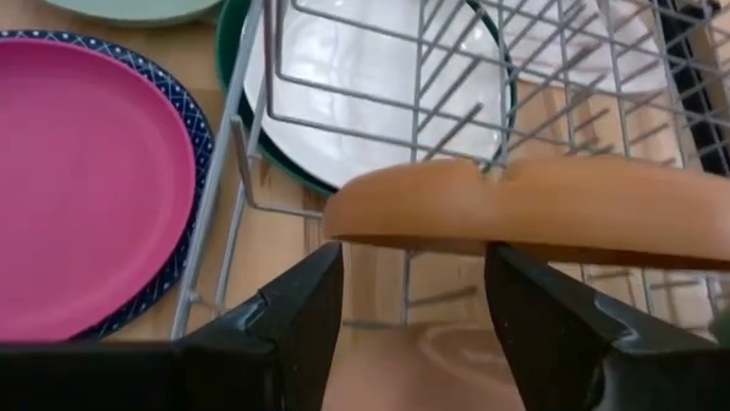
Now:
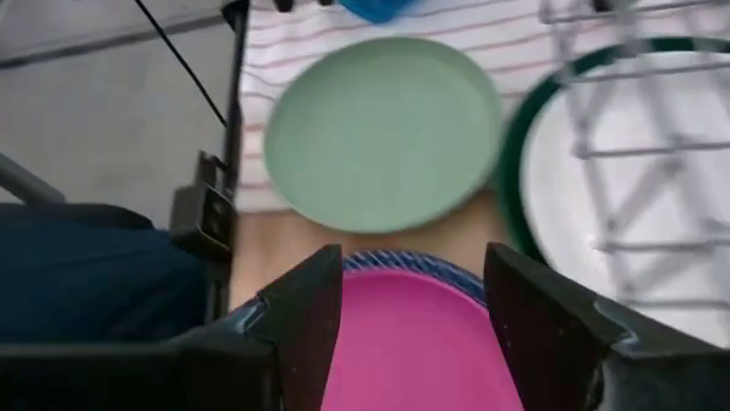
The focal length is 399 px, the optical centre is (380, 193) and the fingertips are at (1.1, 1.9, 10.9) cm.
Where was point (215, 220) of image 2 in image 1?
out of view
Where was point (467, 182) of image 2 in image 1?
[183, 10]
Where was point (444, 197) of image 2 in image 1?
[155, 10]
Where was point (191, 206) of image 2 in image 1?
out of view
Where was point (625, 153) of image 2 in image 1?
[335, 18]
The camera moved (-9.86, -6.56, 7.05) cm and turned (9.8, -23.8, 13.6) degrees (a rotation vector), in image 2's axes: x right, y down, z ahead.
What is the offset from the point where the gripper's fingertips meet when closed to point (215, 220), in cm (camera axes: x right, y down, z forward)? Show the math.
Match in image 1: out of view, so can't triangulate
Depth ~ 30.9 cm
Right of the camera = (x - centre x) * depth / focal length = (215 - 380) * 30.9 / 399 = -12.8 cm
Down from the camera = (y - centre y) * depth / focal length = (220 - 193) * 30.9 / 399 = 2.1 cm
From the fingertips = (right, down, depth) - fingertips = (-12.8, 2.1, 30.9) - (1.1, 1.9, 10.9) = (-13.9, 0.2, 20.0) cm
Between the fingers? no
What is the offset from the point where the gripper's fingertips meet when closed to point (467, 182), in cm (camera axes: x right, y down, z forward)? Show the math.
Match in image 1: (183, 10)
Lens distortion: small
Without the rotation = (183, 10) rotated by (-9.8, 23.8, -13.6) degrees = (343, 128)
Disparity in x = 343 - 467 = -124 px
Pixels from centre = 343 - 380 = -37 px
Depth = (focal length * move right - pixels from centre * move ahead) / disparity = (399 * (-9.86) - (-37) * 7.05) / (-124) = (-3934.14 - (-260.85)) / (-124) = -3673.29 / (-124) = 29.6 cm
Right of the camera = (x - centre x) * depth / focal length = (467 - 380) * 29.6 / 399 = 6.5 cm
Down from the camera = (y - centre y) * depth / focal length = (182 - 193) * 29.6 / 399 = -0.8 cm
From the fingertips = (right, down, depth) - fingertips = (6.5, -0.8, 29.6) - (1.1, 1.9, 10.9) = (5.4, -2.7, 18.7) cm
Between the fingers? no
